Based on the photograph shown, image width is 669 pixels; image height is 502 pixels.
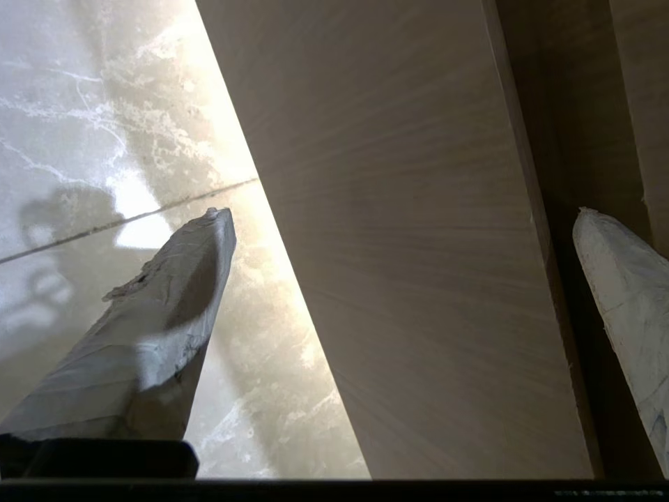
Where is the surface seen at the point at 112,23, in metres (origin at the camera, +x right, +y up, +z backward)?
(-0.247, 0.254, -0.518)

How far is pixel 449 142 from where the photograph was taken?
0.141 metres

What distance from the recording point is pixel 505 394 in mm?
164

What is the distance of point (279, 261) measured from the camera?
0.618 m

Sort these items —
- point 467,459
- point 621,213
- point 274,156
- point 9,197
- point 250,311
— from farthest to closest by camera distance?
point 250,311, point 9,197, point 274,156, point 467,459, point 621,213

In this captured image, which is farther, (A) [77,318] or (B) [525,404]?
(A) [77,318]

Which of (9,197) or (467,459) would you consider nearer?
(467,459)

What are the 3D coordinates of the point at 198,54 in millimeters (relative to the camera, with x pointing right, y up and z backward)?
(-164, 240, -559)

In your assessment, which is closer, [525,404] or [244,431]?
[525,404]

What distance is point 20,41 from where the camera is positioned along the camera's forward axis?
485mm

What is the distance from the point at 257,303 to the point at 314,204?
0.368 metres

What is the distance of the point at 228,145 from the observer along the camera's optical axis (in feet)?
1.904

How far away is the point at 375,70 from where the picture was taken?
0.531 ft

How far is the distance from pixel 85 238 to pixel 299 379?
32.1 centimetres

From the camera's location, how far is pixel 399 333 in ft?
0.743

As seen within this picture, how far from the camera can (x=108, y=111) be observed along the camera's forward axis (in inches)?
20.52

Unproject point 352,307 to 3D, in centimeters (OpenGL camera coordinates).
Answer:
(1.1, -3.4, -27.1)

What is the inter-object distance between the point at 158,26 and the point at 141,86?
7.4 centimetres

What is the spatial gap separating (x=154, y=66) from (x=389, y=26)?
0.474m

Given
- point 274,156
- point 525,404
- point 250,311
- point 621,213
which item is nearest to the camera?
point 621,213

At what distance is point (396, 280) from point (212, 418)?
46.8 centimetres

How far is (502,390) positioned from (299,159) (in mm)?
163

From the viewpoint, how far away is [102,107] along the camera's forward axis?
1.703 feet
